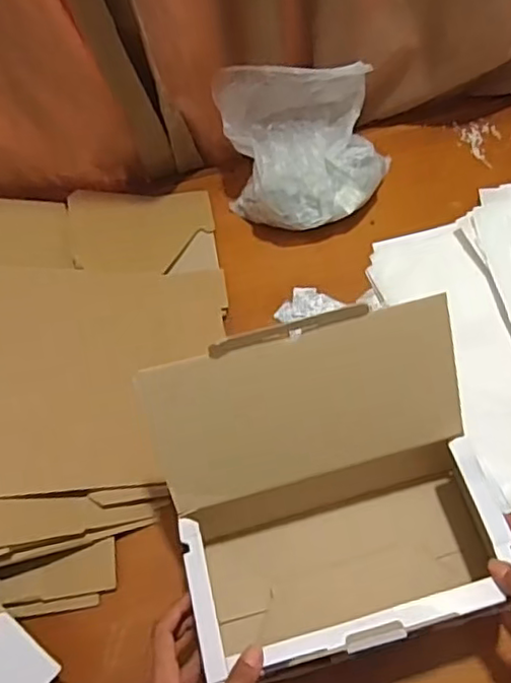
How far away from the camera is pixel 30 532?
27.17 inches

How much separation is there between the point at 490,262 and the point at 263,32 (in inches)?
15.24

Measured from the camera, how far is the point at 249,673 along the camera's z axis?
1.671ft

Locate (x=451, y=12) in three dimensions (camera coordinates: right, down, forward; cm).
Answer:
(23.4, -39.0, 74.8)

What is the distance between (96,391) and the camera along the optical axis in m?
0.760

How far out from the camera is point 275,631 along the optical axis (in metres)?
0.634

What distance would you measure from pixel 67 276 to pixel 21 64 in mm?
241

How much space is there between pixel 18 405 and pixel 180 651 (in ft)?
1.064

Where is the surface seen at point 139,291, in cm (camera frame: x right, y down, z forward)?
(-14.6, -6.3, 82.3)

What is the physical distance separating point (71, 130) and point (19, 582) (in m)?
0.518

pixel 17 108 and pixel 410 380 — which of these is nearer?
pixel 410 380

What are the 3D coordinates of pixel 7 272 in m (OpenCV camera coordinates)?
(-0.294, -0.082, 0.785)

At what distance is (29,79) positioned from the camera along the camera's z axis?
71.3 centimetres

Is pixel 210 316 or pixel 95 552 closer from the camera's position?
pixel 95 552

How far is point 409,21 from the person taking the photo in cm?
78.3

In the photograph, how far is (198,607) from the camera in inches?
21.58

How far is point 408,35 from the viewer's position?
80.0cm

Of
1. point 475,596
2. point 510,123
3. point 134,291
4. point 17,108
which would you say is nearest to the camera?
point 475,596

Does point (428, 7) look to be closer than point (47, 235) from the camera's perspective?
Yes

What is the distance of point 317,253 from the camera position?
0.860 meters

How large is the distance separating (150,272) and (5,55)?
0.944ft

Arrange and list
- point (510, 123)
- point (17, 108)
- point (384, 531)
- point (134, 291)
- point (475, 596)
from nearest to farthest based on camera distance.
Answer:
point (475, 596), point (384, 531), point (17, 108), point (134, 291), point (510, 123)

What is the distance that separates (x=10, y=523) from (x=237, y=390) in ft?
1.021
